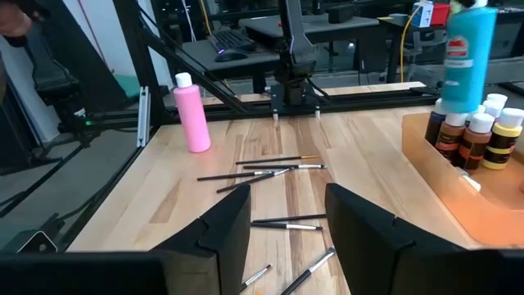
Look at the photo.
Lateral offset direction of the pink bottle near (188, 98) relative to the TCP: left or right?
left
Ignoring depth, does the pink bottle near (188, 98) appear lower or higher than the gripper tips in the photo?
higher
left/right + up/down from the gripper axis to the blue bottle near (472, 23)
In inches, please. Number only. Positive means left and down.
(-9.7, -3.4)
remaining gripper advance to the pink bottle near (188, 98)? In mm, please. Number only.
411
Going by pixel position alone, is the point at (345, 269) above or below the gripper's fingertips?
below
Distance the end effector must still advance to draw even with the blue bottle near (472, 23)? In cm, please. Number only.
26.9
